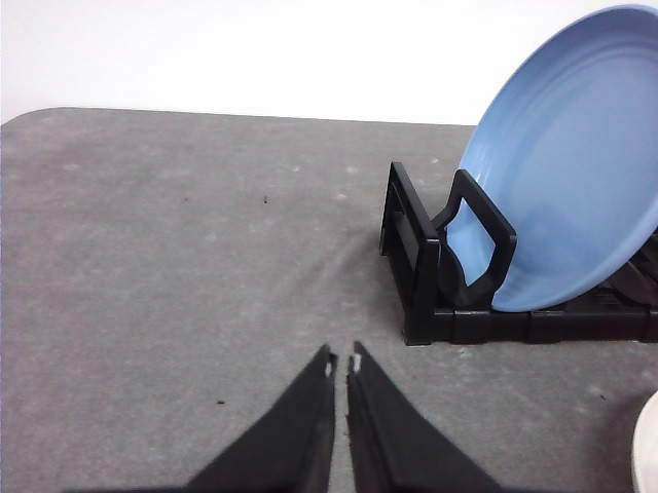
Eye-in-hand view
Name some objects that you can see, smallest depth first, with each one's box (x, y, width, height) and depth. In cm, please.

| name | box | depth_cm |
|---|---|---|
| black dish rack | [380, 162, 278, 183] | 30.9 |
| blue plate | [447, 6, 211, 305] | 32.2 |

